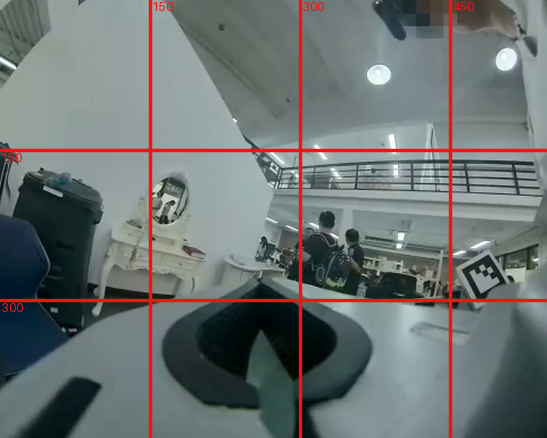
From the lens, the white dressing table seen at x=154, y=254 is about 1.33 meters away.
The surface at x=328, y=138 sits 5.81 meters from the camera.
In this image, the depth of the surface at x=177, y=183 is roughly 1.78 meters.
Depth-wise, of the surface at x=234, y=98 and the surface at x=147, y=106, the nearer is the surface at x=147, y=106.
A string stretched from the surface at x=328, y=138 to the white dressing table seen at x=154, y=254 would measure 6.34 meters.
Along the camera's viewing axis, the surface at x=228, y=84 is 4.55 meters out.
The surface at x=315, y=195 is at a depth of 4.45 meters.
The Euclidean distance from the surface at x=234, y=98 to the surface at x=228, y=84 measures 0.56 meters.
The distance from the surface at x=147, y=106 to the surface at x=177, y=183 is 0.95 meters.
